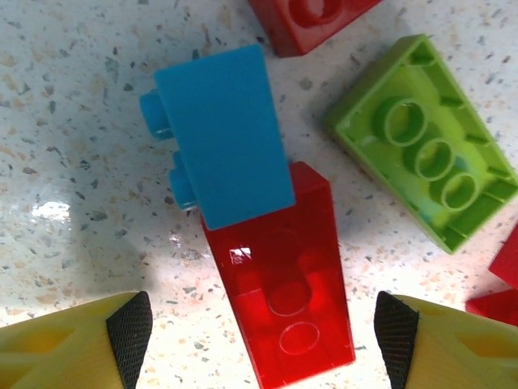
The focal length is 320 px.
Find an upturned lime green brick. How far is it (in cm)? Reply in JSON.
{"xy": [425, 174], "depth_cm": 9.4}
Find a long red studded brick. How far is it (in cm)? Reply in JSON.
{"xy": [279, 300], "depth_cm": 8.7}
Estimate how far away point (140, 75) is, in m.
0.08
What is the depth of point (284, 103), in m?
0.09
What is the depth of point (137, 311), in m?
0.09
